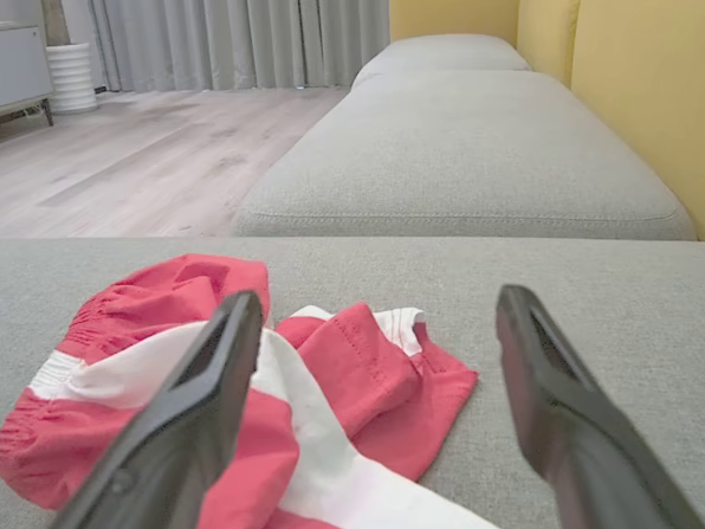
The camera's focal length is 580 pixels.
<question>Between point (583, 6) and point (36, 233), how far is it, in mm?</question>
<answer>About 1586 millimetres.</answer>
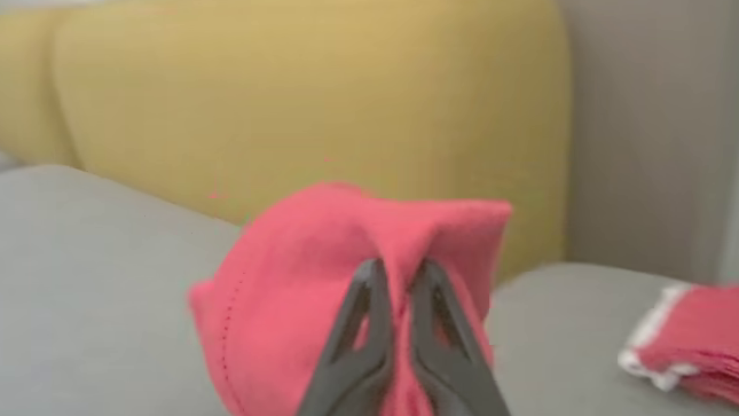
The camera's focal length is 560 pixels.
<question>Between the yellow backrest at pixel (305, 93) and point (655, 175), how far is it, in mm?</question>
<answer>About 507 millimetres.</answer>
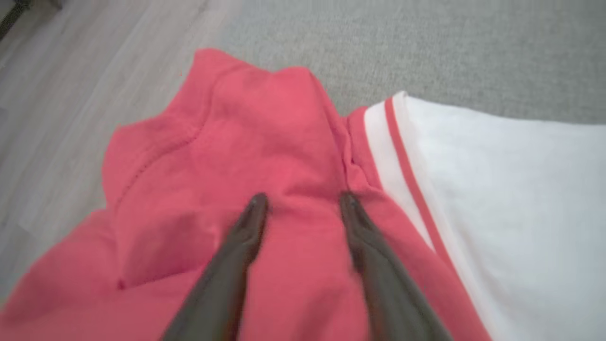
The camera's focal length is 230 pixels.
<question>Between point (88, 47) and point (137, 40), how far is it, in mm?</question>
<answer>About 226 millimetres.</answer>
